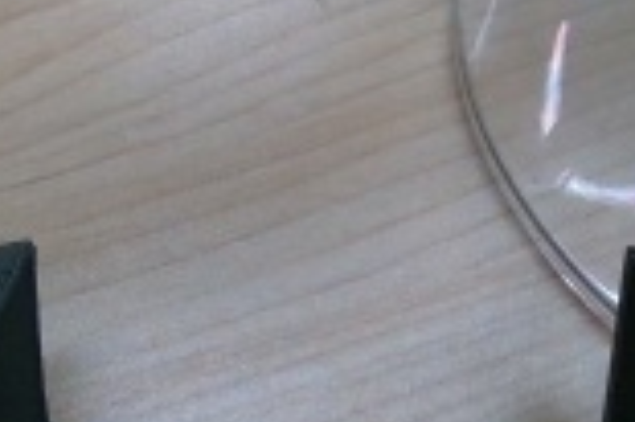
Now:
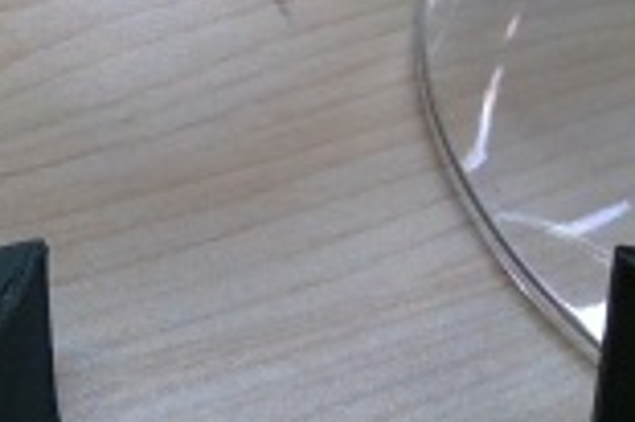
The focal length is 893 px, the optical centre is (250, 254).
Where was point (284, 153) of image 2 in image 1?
[317, 144]
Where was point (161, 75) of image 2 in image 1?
[190, 70]
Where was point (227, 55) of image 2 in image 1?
[257, 44]
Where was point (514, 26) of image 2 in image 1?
out of view
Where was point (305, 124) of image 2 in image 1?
[339, 113]
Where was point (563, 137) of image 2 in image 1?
[618, 111]
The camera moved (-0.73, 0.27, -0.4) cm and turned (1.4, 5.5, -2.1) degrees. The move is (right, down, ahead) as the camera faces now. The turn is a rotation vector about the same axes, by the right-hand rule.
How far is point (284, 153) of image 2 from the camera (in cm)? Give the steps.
Same point in image 1: (317, 144)
Lens distortion: small
Without the rotation = (317, 144) rotated by (-1.4, -5.5, 2.1) degrees = (235, 167)
Shift in x = 235 - 284 = -49 px
Pixels from centre = 235 - 250 = -15 px
Depth = (focal length * move right - pixels from centre * move ahead) / shift = (893 * (-0.73) - (-15) * (-0.4)) / (-49) = (-651.89 - 6) / (-49) = -657.89 / (-49) = 13.4 cm
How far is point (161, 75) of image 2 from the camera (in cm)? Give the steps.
Same point in image 1: (190, 70)
Lens distortion: small
Without the rotation = (190, 70) rotated by (-1.4, -5.5, 2.1) degrees = (110, 87)
Shift in x = 110 - 161 = -51 px
Pixels from centre = 110 - 250 = -140 px
Depth = (focal length * move right - pixels from centre * move ahead) / shift = (893 * (-0.73) - (-140) * (-0.4)) / (-51) = (-651.89 - 56) / (-51) = -707.89 / (-51) = 13.9 cm
